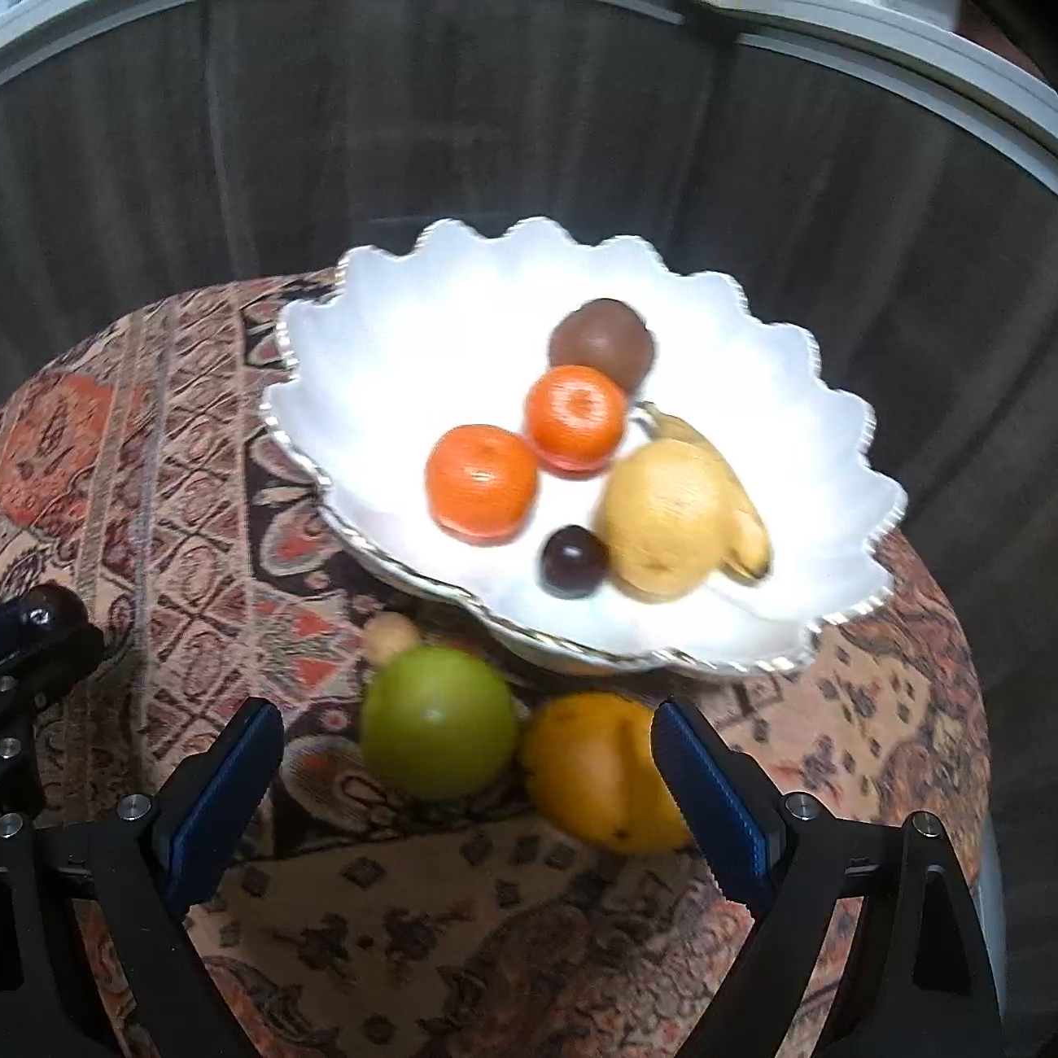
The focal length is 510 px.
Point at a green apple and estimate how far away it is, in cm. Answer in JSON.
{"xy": [437, 721], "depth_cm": 13.2}
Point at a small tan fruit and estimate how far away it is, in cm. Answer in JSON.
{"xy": [391, 637], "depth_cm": 16.8}
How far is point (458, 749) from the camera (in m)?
0.131
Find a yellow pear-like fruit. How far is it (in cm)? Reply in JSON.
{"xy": [663, 522], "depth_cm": 15.7}
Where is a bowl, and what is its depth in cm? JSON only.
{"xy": [378, 326], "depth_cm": 23.2}
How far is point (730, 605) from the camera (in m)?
0.183
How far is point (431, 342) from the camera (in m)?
0.253
